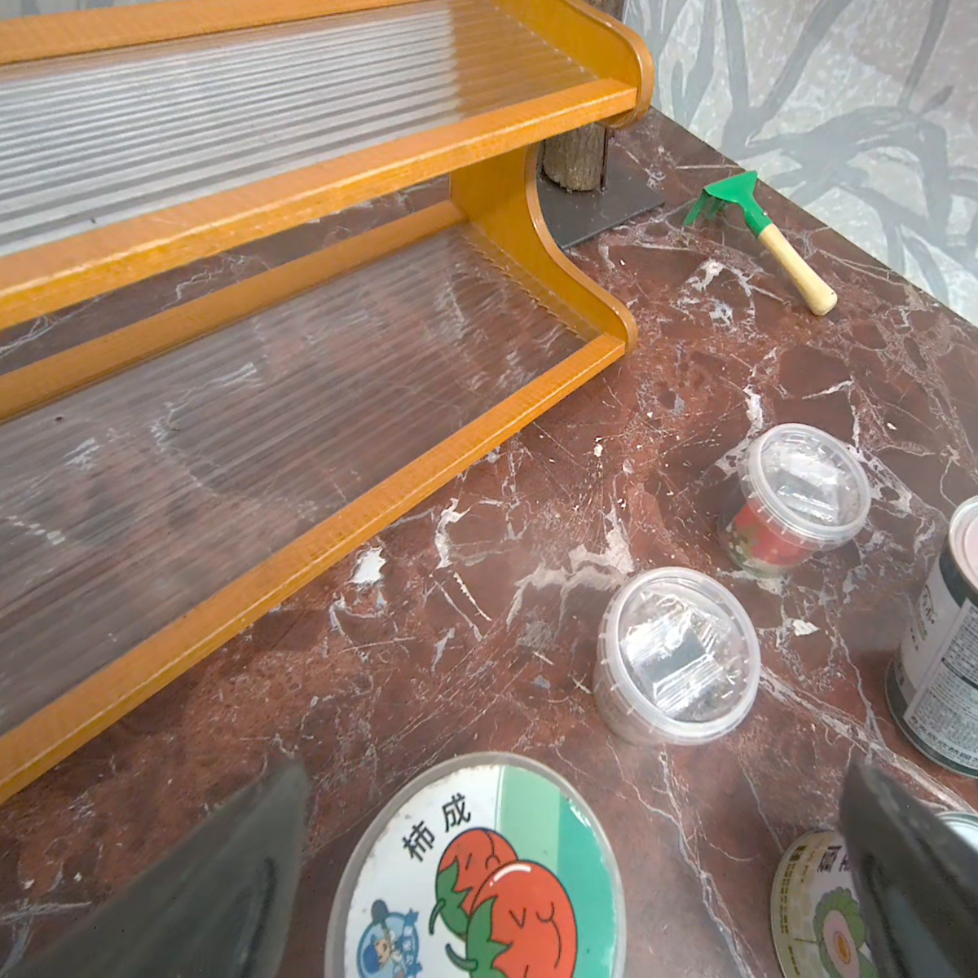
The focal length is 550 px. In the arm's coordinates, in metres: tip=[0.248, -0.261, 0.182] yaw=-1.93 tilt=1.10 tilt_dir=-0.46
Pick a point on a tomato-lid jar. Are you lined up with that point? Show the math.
Tomato-lid jar: pixel (483, 874)
Going straight down, the gripper lands at: (514, 844)
Offset right in the image: about -0.009 m
Offset up in the image: about -0.008 m
Image right, in the arm's axes = (cos(yaw), sin(yaw)) = (cos(-1.93), sin(-1.93)) = (-0.352, -0.936)
Image up, in the arm's axes = (-sin(yaw), cos(yaw)) = (0.936, -0.352)
Move = offset right * image right + offset up * image up = -0.009 * (-0.352, -0.936) + (-0.008) * (0.936, -0.352) = (-0.004, 0.011) m
New position = tip + move = (0.248, -0.261) + (-0.004, 0.011) = (0.244, -0.250) m
Distance to move = sqrt((-0.004)^2 + 0.011^2) = 0.012 m
Lined up (within 0.02 m)? 0.012 < 0.02, so yes
